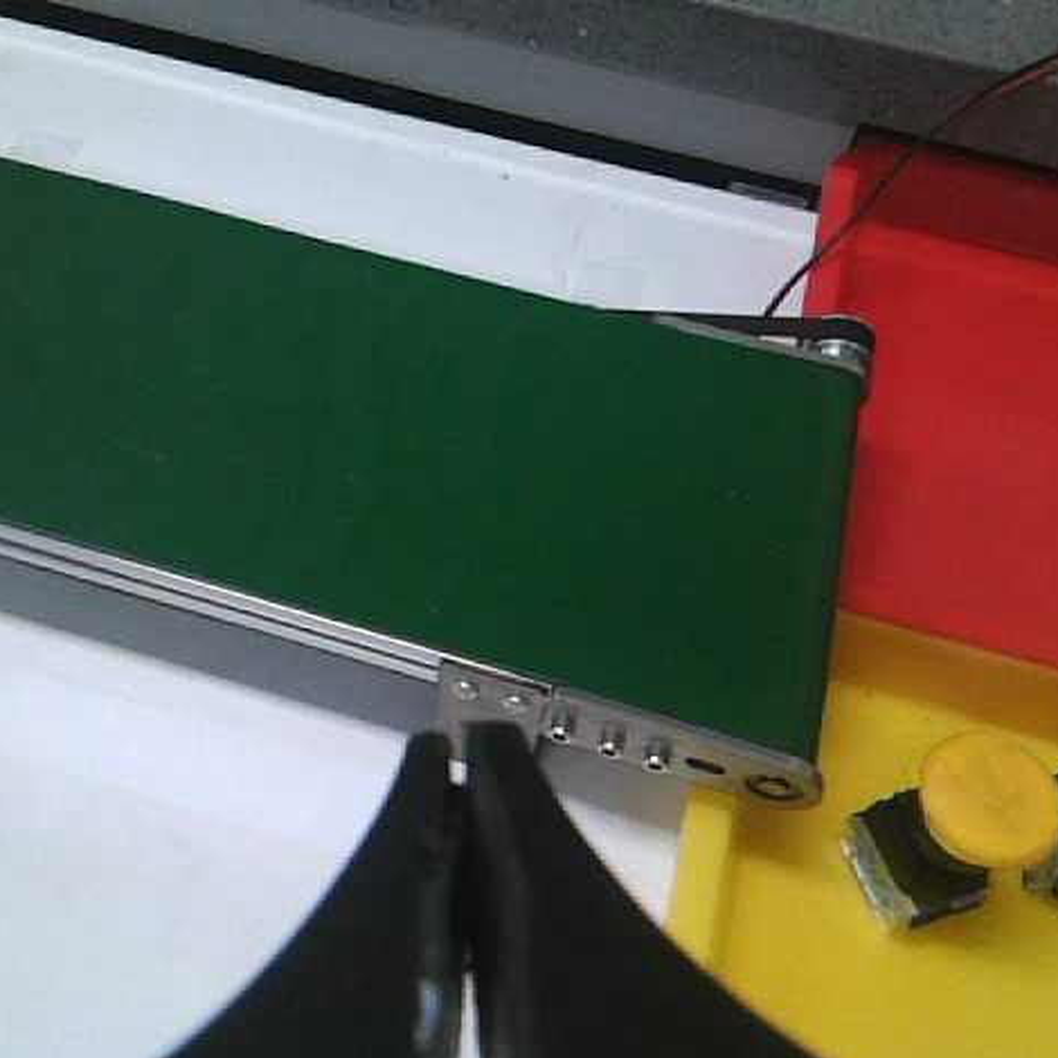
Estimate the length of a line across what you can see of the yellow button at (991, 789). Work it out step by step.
True size ≈ 3.5 cm
Endpoints: (991, 734), (991, 865)
Size in pixels = 865 - 734 = 131 px
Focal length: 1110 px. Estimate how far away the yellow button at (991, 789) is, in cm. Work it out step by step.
Distance from the camera = focal length * true size / size in pixels = 1110 * 3.5 / 131 = 29.7 cm
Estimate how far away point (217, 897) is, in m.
0.352
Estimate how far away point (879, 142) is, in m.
0.498
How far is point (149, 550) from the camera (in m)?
0.338
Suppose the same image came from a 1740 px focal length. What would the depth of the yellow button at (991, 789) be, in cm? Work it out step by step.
Distance from the camera = focal length * true size / size in pixels = 1740 * 3.5 / 131 = 46.5 cm
